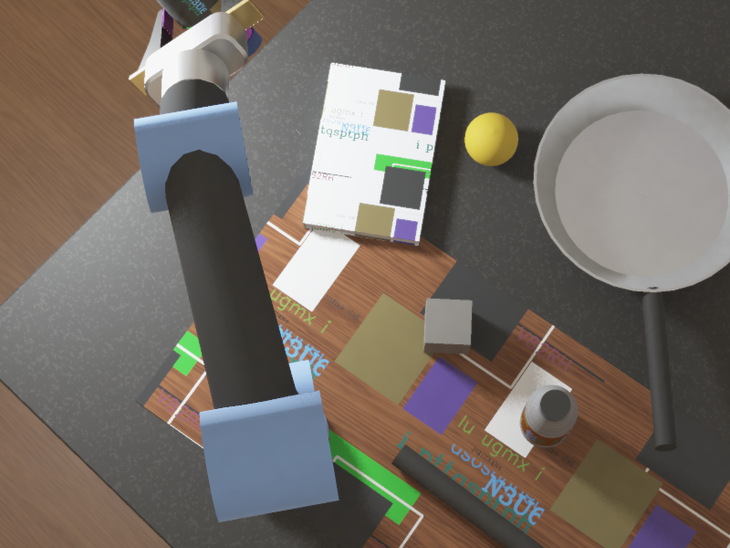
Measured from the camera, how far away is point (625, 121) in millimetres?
1977

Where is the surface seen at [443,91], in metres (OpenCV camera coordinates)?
(0.086, -0.198, 1.989)

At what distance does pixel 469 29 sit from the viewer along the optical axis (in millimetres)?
2007

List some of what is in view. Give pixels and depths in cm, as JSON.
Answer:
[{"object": "ball", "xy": [491, 139], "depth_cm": 191.8}, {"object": "pan", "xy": [641, 199], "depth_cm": 195.5}]

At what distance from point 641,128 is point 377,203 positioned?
0.301m

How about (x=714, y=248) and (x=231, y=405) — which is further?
(x=714, y=248)

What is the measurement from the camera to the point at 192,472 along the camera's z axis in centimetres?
188.6

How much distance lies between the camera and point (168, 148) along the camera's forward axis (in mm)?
1451

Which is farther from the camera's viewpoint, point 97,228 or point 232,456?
point 97,228

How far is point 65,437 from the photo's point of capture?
6.216ft

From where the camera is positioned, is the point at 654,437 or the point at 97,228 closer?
the point at 654,437

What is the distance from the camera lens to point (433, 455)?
6.200 ft

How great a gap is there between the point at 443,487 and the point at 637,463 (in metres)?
0.206

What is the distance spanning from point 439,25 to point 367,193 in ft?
0.707

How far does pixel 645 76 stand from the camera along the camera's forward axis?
194.6cm

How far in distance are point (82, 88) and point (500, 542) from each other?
4.238ft

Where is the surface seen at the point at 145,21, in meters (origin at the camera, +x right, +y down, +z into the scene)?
(-0.347, -0.399, 2.885)

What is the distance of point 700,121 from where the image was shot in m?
1.965
